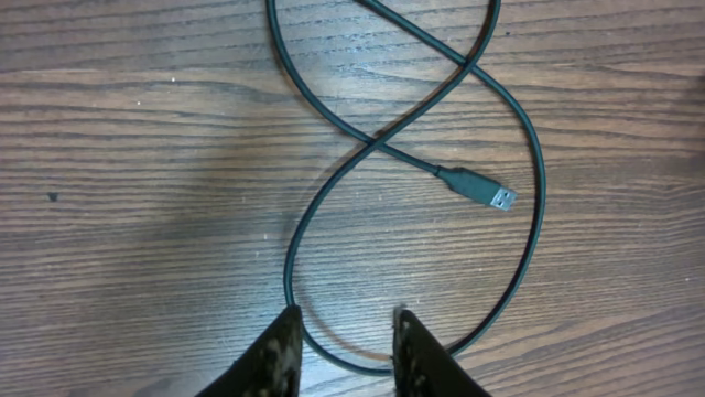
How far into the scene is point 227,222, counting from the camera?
roughly 18.5 centimeters

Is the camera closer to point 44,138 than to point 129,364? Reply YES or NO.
YES

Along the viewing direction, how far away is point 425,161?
roughly 19.4 centimeters

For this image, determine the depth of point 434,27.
roughly 17.8 centimeters

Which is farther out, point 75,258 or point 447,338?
point 447,338

